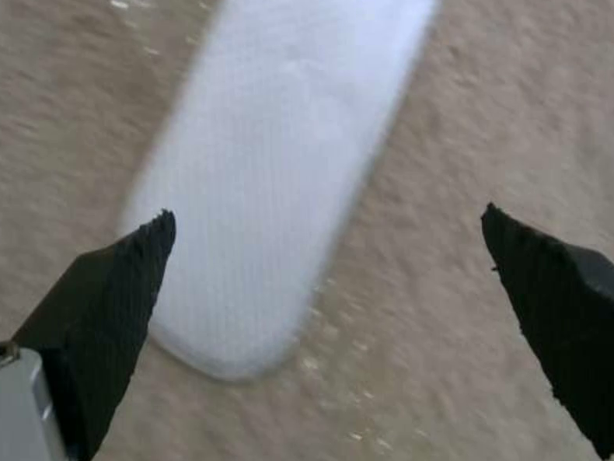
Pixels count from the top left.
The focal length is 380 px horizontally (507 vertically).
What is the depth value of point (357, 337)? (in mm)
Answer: 193
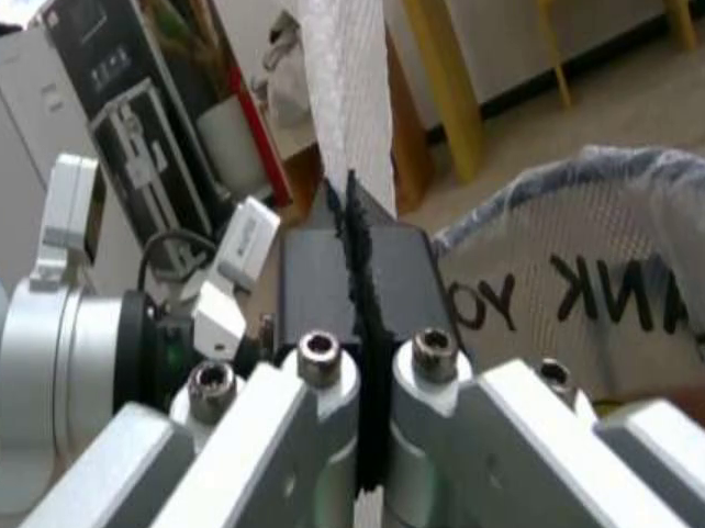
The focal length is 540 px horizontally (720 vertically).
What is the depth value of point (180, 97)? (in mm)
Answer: 2824
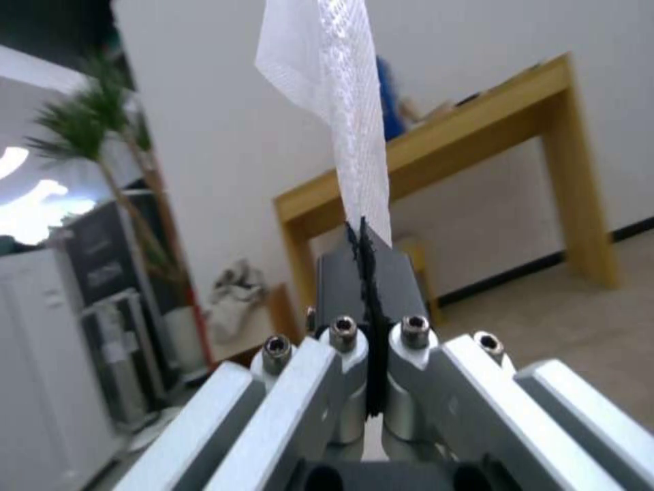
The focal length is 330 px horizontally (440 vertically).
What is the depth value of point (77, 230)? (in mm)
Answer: 2887
